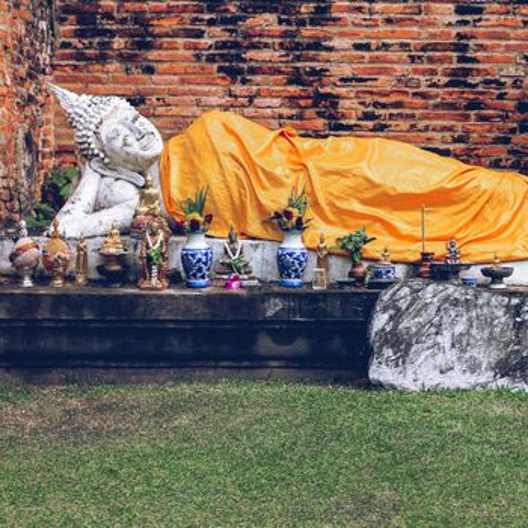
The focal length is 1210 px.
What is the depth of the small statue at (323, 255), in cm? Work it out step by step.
Endpoints: (324, 235), (326, 277)
Real size ≈ 23.1 cm
Apparent size = √((326 − 324)² + (277 − 235)²) = 42 px
Depth = focal length × real size ÷ apparent size = 1210 × 23.1 ÷ 42 = 665.5 cm
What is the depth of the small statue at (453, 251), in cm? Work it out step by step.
Endpoints: (453, 238), (451, 264)
Real size ≈ 14.1 cm
Apparent size = √((453 − 451)² + (264 − 238)²) = 26 px
Depth = focal length × real size ÷ apparent size = 1210 × 14.1 ÷ 26 = 656.2 cm
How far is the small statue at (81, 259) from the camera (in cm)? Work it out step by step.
Endpoints: (81, 237), (81, 286)
Real size ≈ 26.3 cm
Apparent size = 286 − 237 = 49 px
Depth = focal length × real size ÷ apparent size = 1210 × 26.3 ÷ 49 = 649.4 cm
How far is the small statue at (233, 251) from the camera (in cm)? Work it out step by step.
Endpoints: (230, 229), (248, 280)
Real size ≈ 30.0 cm
Apparent size = √((248 − 230)² + (280 − 229)²) = 54 px
Depth = focal length × real size ÷ apparent size = 1210 × 30.0 ÷ 54 = 672.2 cm
